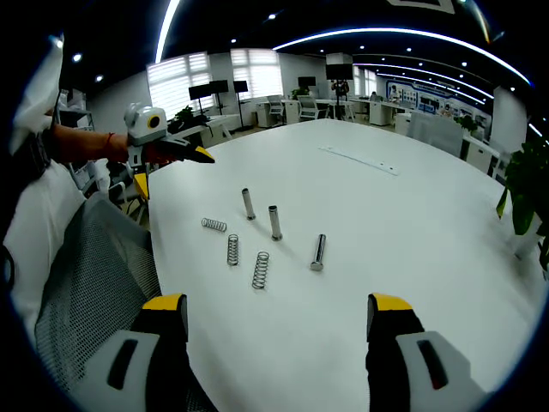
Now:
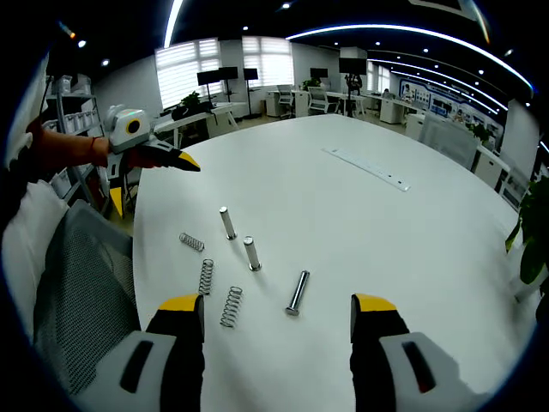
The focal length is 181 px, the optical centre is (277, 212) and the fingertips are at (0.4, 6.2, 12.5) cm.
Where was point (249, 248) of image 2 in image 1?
[273, 215]
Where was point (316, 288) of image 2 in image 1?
[333, 248]
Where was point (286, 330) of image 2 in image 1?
[313, 283]
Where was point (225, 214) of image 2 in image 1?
[246, 192]
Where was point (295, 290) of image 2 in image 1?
[316, 249]
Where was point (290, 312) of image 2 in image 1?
[315, 266]
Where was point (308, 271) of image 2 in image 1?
[324, 234]
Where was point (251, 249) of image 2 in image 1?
[275, 217]
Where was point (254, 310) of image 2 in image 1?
[281, 271]
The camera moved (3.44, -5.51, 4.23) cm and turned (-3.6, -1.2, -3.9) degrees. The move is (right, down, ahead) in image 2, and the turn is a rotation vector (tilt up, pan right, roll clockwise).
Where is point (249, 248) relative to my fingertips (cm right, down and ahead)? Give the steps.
Match in image 1: (273, 215)
Lens distortion: small
Without the rotation = (273, 215) rotated by (3.6, 1.2, 3.9) degrees = (277, 203)
Parallax in y = 203 - 248 = -45 px
Pixels from centre = 203 - 212 = -9 px
Depth = (focal length * move down - pixels from centre * move ahead) / parallax = (181 * (-5.51) - (-9) * 4.23) / (-45) = (-997.31 - (-38.07)) / (-45) = -959.24 / (-45) = 21.3 cm
Right of the camera = (x - centre x) * depth / focal length = (249 - 277) * 21.3 / 181 = -3.3 cm
Down from the camera = (y - centre y) * depth / focal length = (248 - 212) * 21.3 / 181 = 4.2 cm
From the fingertips = (right, down, depth) - fingertips = (-3.3, 4.2, 21.3) - (0.4, 6.2, 12.5) = (-3.7, -2.0, 8.8) cm
Would the fingertips close on that exact spot? no
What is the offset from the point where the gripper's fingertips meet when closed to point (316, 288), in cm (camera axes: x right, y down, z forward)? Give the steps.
Match in image 1: (333, 248)
Lens distortion: too large to triangulate
Depth ~ 21.5 cm
Right of the camera ~ 5.0 cm
Down from the camera ~ 9.8 cm
From the fingertips = (right, down, depth) - fingertips = (5.0, 9.8, 21.5) - (0.4, 6.2, 12.5) = (4.6, 3.6, 9.0) cm
Would the fingertips close on that exact spot? no
